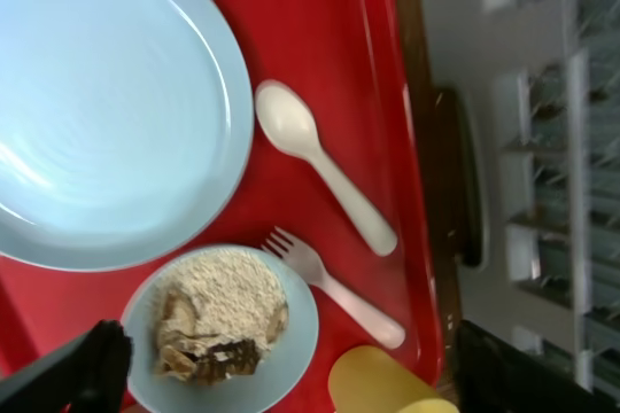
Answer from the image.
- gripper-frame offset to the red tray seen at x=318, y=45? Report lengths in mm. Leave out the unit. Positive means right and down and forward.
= [20, -60, 209]
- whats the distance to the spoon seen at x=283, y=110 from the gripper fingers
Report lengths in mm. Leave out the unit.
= 180
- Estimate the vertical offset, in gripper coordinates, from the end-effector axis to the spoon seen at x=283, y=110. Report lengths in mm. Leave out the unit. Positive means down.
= -21
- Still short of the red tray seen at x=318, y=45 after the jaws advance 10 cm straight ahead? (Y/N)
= Y
